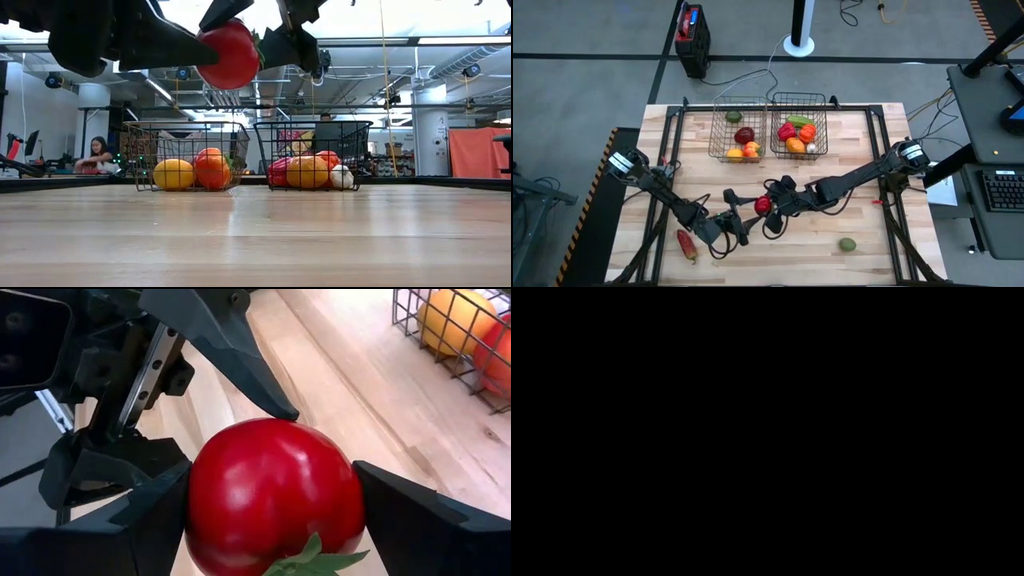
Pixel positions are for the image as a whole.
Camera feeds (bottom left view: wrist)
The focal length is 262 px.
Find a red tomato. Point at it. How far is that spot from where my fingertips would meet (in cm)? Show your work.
Where the fingertips would meet: at (279, 475), depth ≈ 10.9 cm
Red tomato: at (275, 497), depth ≈ 7.6 cm
Forward = object depth - fingertip depth = 7.6 - 10.9 = -3.3 cm
Right of the fingertips ≈ -0.4 cm
Down from the fingertips ≈ 0.1 cm
Straight-line distance = √(forward² + right² + down²) = √((-3.3)² + (-0.4)² + 0.1²) = 3.3 cm
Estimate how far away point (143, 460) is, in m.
0.14
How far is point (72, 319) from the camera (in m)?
0.12
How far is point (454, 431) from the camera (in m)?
0.24
